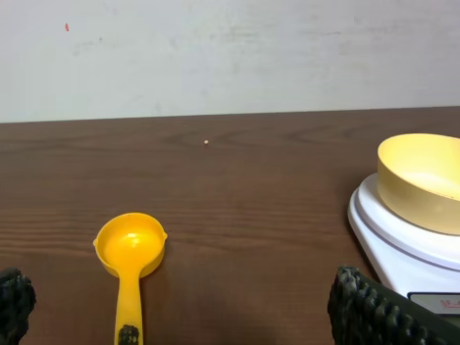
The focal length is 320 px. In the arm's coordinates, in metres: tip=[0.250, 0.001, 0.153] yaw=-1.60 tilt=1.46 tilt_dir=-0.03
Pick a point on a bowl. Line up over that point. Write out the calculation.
Bowl: pixel (434, 167)
Going straight down, the gripper lands: below the picture
Offset right in the picture ≈ 0.261 m
Offset up in the picture ≈ 0.222 m
Picture right, in the arm's axes = (cos(yaw), sin(yaw)) = (cos(-1.60), sin(-1.60)) = (-0.029, -1.000)
Picture up, in the arm's axes = (-sin(yaw), cos(yaw)) = (1.000, -0.029)
Move = offset right * picture right + offset up * picture up = 0.261 * (-0.029, -1.000) + 0.222 * (1.000, -0.029) = (0.214, -0.267) m
Goal = tip + move = (0.250, 0.001) + (0.214, -0.267) = (0.464, -0.266) m
Distance to move = sqrt(0.214^2 + (-0.267)^2) = 0.342 m
Lined up already (within 0.02 m)? 0.342 >= 0.02, so no
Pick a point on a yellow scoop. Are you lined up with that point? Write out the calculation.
Yellow scoop: pixel (129, 239)
Going straight down, the gripper lands: below the picture
Offset right in the picture ≈ -0.059 m
Offset up in the picture ≈ 0.173 m
Picture right, in the arm's axes = (cos(yaw), sin(yaw)) = (cos(-1.60), sin(-1.60)) = (-0.029, -1.000)
Picture up, in the arm's axes = (-sin(yaw), cos(yaw)) = (1.000, -0.029)
Move = offset right * picture right + offset up * picture up = -0.059 * (-0.029, -1.000) + 0.173 * (1.000, -0.029) = (0.175, 0.054) m
Goal = tip + move = (0.250, 0.001) + (0.175, 0.054) = (0.425, 0.055) m
Distance to move = sqrt(0.175^2 + 0.054^2) = 0.183 m
Lined up (within 0.02 m)? 0.183 >= 0.02, so no
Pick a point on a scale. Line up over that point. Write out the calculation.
Scale: pixel (434, 266)
Going straight down, the gripper lands: below the picture
Offset right in the picture ≈ 0.208 m
Offset up in the picture ≈ 0.121 m
Picture right, in the arm's axes = (cos(yaw), sin(yaw)) = (cos(-1.60), sin(-1.60)) = (-0.029, -1.000)
Picture up, in the arm's axes = (-sin(yaw), cos(yaw)) = (1.000, -0.029)
Move = offset right * picture right + offset up * picture up = 0.208 * (-0.029, -1.000) + 0.121 * (1.000, -0.029) = (0.115, -0.212) m
Goal = tip + move = (0.250, 0.001) + (0.115, -0.212) = (0.365, -0.211) m
Distance to move = sqrt(0.115^2 + (-0.212)^2) = 0.241 m
Lined up already (within 0.02 m)? 0.241 >= 0.02, so no
